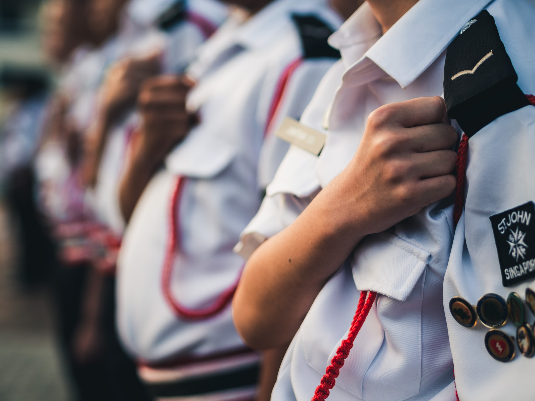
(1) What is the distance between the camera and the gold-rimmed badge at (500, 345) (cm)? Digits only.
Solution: 59.8
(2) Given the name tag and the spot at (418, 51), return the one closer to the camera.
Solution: spot at (418, 51)
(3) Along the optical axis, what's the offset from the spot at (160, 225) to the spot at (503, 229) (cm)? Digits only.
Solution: -47.2
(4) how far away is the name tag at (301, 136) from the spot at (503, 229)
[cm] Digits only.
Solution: 27.5
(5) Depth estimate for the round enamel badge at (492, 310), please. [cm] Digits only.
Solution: 60.0
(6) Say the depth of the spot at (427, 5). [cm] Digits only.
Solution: 68.0
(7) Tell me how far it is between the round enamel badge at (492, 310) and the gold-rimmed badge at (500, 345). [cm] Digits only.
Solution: 2.7
